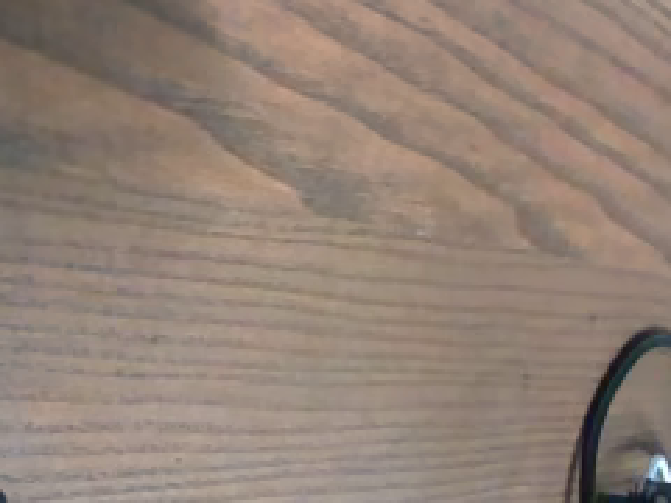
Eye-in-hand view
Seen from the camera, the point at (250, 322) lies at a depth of 7.3in.
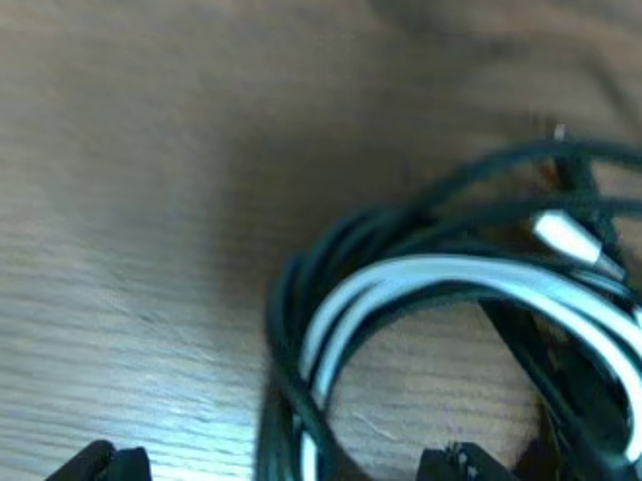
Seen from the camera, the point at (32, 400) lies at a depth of 6.2in.
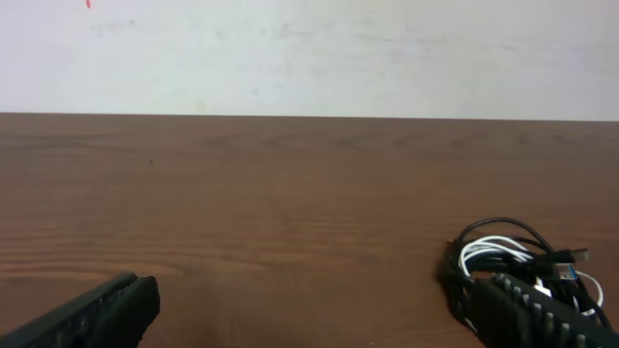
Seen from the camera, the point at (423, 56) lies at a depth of 23.1in.
